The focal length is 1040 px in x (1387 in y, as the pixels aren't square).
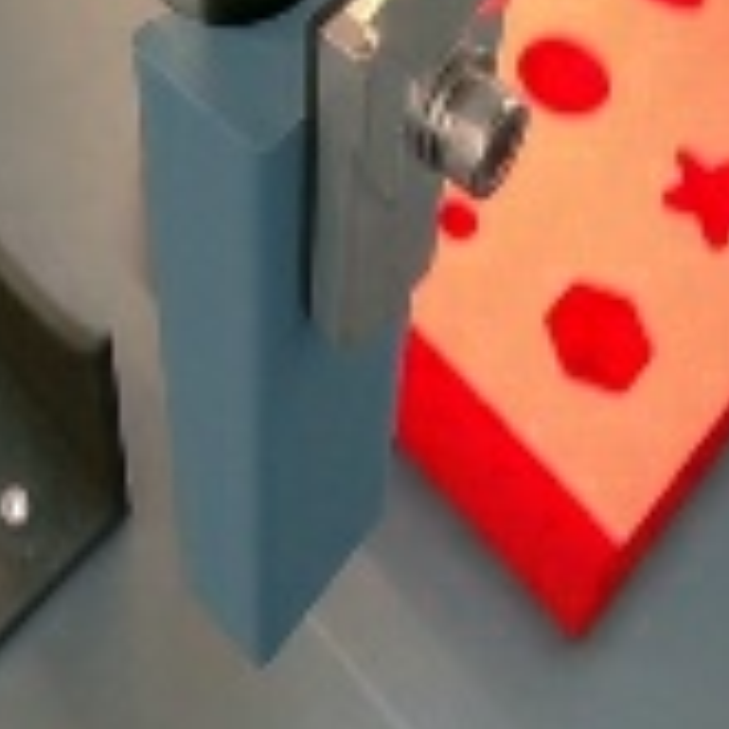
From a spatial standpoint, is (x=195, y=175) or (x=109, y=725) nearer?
(x=195, y=175)

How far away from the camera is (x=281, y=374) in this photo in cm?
16.5

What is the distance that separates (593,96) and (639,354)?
0.300ft

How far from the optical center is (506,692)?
1.121 feet

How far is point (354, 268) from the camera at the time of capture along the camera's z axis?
146mm

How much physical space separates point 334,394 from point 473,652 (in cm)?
18.4

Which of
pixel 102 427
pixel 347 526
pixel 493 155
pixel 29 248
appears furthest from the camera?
pixel 29 248

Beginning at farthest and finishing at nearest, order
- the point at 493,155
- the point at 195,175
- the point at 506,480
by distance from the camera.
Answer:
1. the point at 506,480
2. the point at 195,175
3. the point at 493,155

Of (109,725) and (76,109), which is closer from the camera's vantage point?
(109,725)

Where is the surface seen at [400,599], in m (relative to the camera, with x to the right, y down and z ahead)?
(0.012, 0.060, 0.352)

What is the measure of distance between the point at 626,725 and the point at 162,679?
151mm

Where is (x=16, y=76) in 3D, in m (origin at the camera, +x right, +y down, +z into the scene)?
(-0.154, -0.096, 0.449)

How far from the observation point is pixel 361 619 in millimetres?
347

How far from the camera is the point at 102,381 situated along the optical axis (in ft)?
1.000

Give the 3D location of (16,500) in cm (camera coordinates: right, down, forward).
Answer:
(-11.8, 3.4, 33.9)

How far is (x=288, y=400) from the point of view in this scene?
17.0cm

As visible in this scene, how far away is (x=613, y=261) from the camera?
1.199 feet

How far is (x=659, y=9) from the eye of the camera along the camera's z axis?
1.419 feet

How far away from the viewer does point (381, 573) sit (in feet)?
1.170

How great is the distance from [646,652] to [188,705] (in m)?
0.153

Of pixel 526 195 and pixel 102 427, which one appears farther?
pixel 526 195

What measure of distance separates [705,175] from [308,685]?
0.200 meters

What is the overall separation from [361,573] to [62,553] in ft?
0.333
